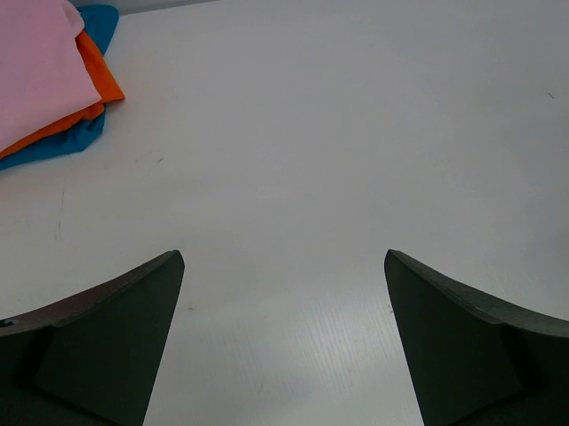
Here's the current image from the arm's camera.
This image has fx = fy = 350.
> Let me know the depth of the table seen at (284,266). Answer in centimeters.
Roughly 38.0 cm
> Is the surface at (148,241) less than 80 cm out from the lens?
Yep
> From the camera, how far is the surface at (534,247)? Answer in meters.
Roughly 0.403 m
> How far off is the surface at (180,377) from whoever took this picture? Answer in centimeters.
Roughly 33.6 cm
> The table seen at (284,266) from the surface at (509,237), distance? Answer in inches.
Roughly 10.5 in
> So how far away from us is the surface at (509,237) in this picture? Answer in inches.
Roughly 16.0 in
